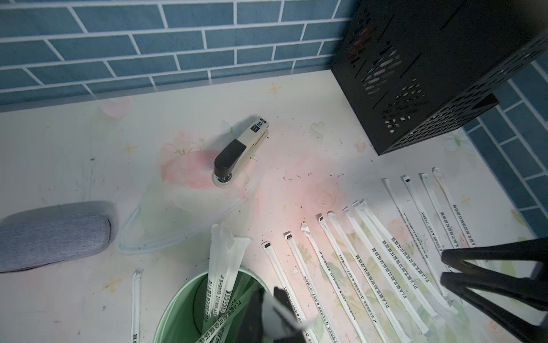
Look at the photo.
Prompt: If the camera pans steadily, which direction, right or left, makes the grey fabric case at [71, 237] drop out of view soonest?
a) right b) left
Response: a

Prompt: Which side should I shove the grey fabric case at [71, 237] from, left or right, so it slides out of the frame across the closer side edge?
a) right b) left
Response: a

